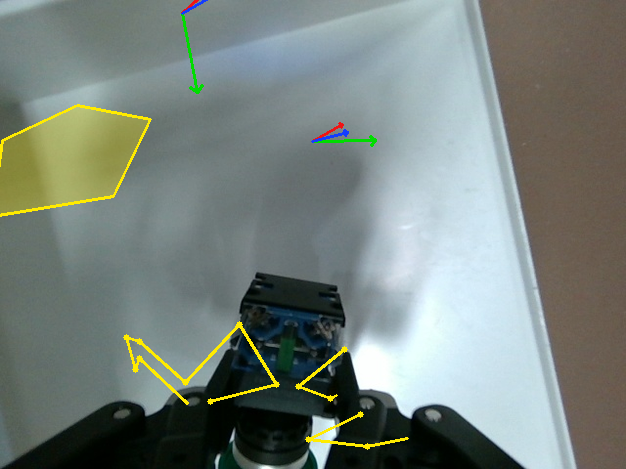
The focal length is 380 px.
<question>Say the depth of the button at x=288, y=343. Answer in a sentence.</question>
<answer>From the lens, the button at x=288, y=343 is about 0.130 metres away.</answer>
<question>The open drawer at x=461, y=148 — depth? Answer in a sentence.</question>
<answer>From where the picture was taken, the open drawer at x=461, y=148 is about 0.234 metres away.</answer>
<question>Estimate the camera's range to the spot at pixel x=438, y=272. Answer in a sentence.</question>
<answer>The spot at pixel x=438, y=272 has a depth from the camera of 0.239 metres.</answer>
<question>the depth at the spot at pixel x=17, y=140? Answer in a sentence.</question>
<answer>From the viewpoint of this photo, the spot at pixel x=17, y=140 is 0.238 metres away.</answer>
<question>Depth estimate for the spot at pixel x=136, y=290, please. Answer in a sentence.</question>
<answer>The spot at pixel x=136, y=290 is at a depth of 0.241 metres.</answer>
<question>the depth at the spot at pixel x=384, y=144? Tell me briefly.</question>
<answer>The depth at the spot at pixel x=384, y=144 is 0.233 metres.</answer>
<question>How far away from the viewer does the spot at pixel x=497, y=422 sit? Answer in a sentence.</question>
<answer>The range from the camera to the spot at pixel x=497, y=422 is 0.243 metres.</answer>
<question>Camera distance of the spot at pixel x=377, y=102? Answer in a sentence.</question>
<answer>Seen from the camera, the spot at pixel x=377, y=102 lies at a depth of 0.231 metres.</answer>
